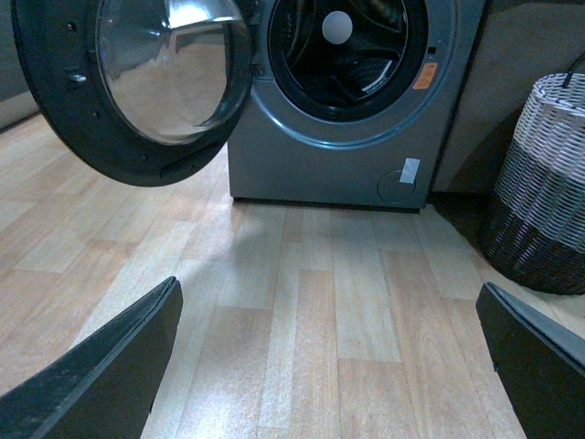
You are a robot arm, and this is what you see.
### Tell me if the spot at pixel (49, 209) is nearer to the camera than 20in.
No.

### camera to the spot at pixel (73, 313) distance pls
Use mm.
761mm.

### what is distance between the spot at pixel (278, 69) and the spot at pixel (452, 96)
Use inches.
17.6in.

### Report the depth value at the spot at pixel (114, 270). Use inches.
34.4in.

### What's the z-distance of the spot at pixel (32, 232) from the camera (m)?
0.966m.

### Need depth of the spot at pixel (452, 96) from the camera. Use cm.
91.8cm.

